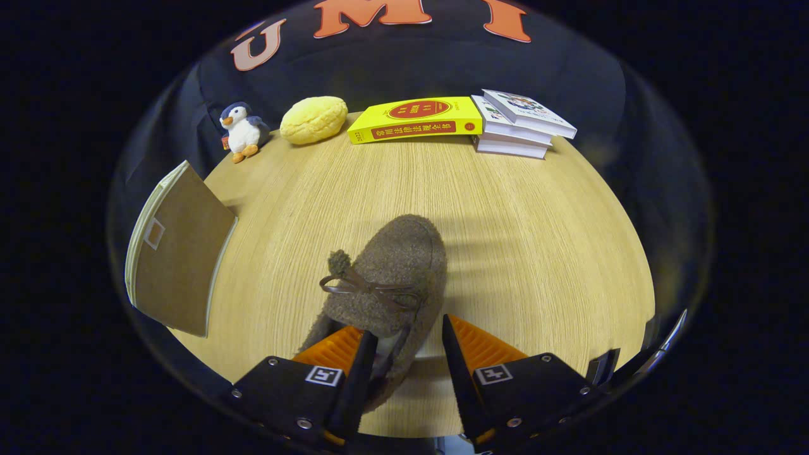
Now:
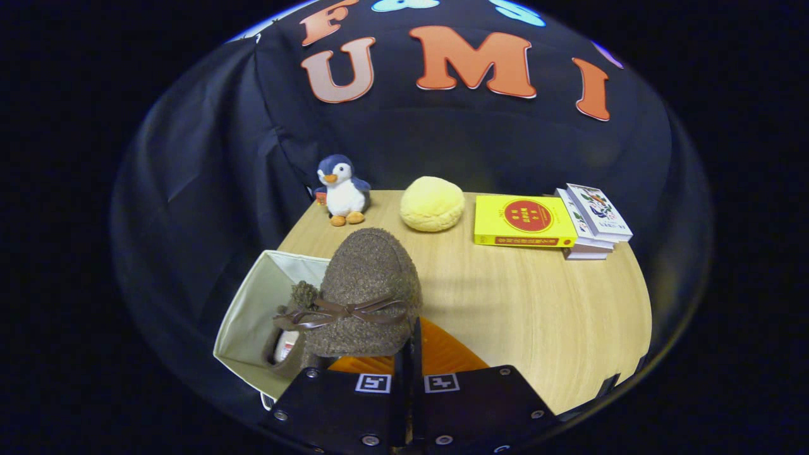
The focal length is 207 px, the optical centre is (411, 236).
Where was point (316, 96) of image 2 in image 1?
[238, 69]
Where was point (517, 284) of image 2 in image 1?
[393, 175]
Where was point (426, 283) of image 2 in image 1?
[285, 189]
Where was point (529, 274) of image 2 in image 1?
[414, 165]
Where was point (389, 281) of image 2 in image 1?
moved
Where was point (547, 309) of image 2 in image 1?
[437, 202]
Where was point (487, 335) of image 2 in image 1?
[335, 238]
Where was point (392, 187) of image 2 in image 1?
hidden
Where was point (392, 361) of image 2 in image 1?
on the gripper
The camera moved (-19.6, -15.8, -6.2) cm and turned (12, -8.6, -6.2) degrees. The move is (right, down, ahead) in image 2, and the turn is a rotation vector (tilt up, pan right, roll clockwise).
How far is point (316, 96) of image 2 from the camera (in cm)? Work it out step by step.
In image 1: (238, 69)
Lens distortion: too large to triangulate
Depth by eye: about 57.3 cm
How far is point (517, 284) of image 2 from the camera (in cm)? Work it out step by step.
In image 1: (393, 175)
Lens distortion: too large to triangulate
Depth by eye: about 38.6 cm
